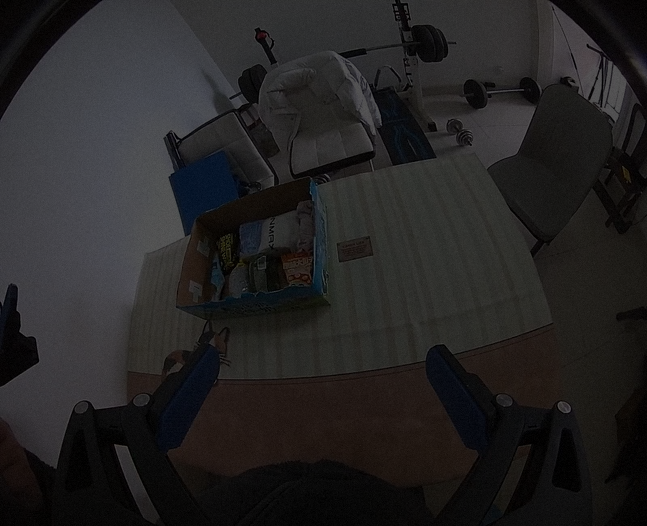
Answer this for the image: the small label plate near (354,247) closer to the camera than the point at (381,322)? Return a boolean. False
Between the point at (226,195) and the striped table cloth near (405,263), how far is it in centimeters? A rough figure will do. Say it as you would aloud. Ninety-five centimetres
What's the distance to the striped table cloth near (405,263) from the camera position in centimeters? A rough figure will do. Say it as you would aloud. Fifty-four centimetres
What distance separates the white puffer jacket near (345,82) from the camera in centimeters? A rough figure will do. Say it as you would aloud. One hundred ten centimetres
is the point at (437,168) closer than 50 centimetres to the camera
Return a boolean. False
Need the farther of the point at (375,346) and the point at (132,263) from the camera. The point at (132,263)
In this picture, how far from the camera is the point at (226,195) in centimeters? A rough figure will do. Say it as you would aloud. One hundred twelve centimetres
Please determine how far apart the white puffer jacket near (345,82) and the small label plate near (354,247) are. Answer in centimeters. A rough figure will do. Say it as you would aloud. One hundred fourteen centimetres
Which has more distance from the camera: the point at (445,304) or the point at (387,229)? The point at (387,229)
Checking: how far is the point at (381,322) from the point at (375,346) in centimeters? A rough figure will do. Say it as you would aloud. Five centimetres
